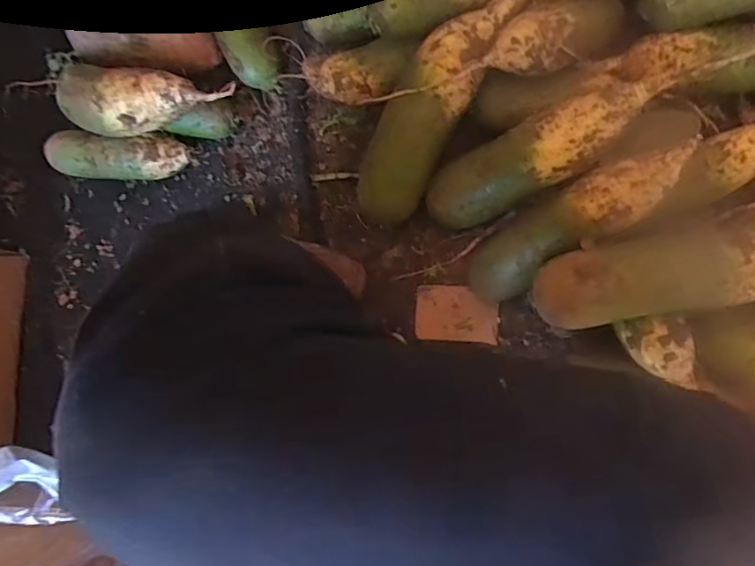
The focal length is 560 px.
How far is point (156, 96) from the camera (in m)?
0.55
